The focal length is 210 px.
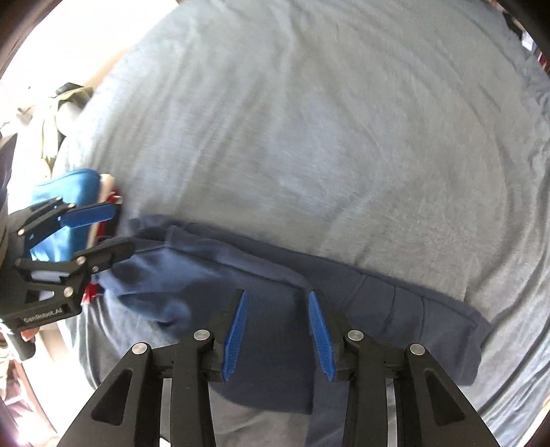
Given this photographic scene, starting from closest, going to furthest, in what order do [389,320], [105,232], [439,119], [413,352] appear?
[413,352], [389,320], [439,119], [105,232]

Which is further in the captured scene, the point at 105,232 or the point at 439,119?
the point at 105,232

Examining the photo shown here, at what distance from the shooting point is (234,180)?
245mm

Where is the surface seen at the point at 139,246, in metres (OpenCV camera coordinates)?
(-0.179, 0.027, 0.243)

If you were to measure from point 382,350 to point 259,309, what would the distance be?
0.158 meters

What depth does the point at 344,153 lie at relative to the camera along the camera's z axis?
219 millimetres

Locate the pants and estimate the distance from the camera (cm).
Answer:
(396,310), 17.2 cm

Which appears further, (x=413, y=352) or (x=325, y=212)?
(x=325, y=212)

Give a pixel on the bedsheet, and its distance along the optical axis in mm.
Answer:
[309, 136], 232 mm

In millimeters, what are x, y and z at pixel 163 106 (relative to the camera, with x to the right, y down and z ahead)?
(-201, -215, 310)

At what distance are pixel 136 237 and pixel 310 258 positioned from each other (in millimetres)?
228

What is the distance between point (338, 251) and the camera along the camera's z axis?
205 mm

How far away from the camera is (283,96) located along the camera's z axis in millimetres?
250

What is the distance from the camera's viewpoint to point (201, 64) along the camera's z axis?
1.015 feet

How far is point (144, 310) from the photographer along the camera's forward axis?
0.794 feet

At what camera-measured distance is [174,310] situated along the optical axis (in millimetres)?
227

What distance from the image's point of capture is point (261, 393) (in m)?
0.183

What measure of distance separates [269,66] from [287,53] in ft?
0.141

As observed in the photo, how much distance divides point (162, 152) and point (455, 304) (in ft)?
1.415
